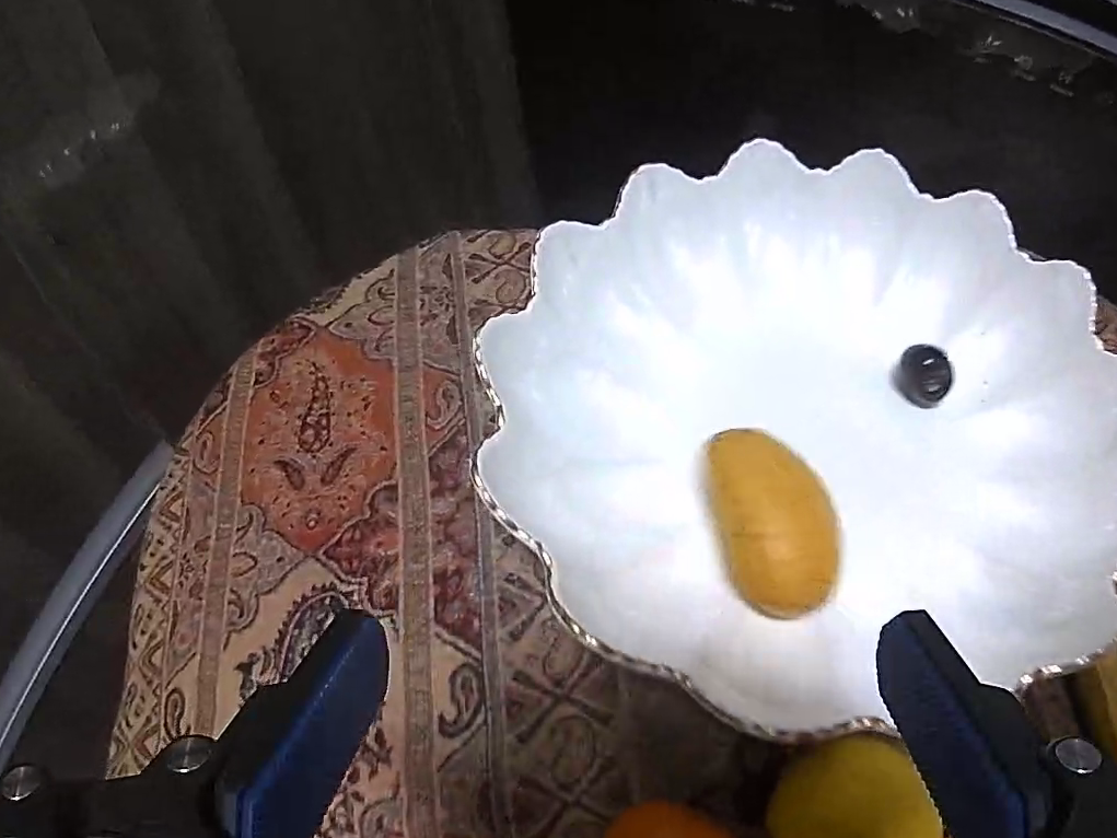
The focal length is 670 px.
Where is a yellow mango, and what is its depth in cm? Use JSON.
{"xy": [772, 525], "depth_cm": 23.9}
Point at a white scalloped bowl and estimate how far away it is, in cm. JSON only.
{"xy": [816, 304], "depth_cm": 33.3}
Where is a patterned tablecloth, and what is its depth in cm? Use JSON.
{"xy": [379, 457], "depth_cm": 31.3}
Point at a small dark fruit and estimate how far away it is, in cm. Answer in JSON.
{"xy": [926, 375], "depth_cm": 28.9}
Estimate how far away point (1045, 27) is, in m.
0.293
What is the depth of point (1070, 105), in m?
0.322
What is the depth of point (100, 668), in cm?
36.3
